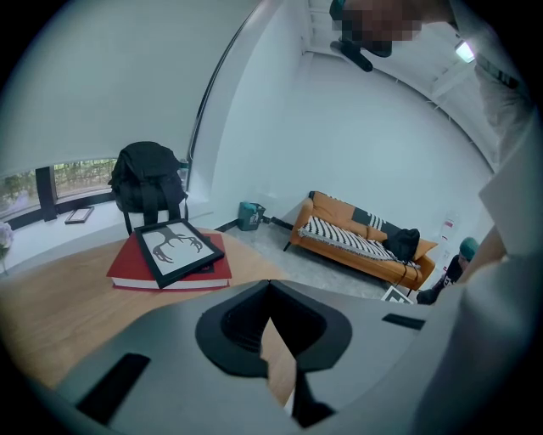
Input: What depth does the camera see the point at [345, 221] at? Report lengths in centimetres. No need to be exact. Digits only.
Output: 130
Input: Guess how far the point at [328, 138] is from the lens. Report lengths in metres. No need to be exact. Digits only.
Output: 1.33
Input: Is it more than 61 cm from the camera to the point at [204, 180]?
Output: Yes.
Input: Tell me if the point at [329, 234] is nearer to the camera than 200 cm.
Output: Yes.
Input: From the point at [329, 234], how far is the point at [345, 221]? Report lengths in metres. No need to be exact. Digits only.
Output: 0.43
